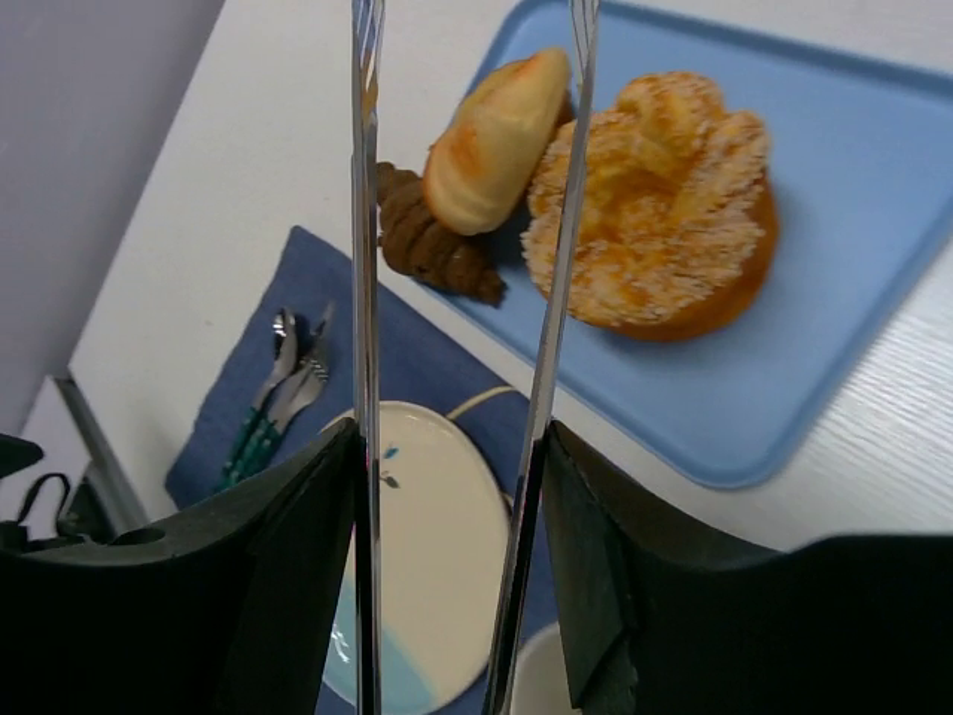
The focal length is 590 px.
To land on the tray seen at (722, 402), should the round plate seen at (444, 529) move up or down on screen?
up

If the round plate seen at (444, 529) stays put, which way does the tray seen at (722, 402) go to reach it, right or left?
left

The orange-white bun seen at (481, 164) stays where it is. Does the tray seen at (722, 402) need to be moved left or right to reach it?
left

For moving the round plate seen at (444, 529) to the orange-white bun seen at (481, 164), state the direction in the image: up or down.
up

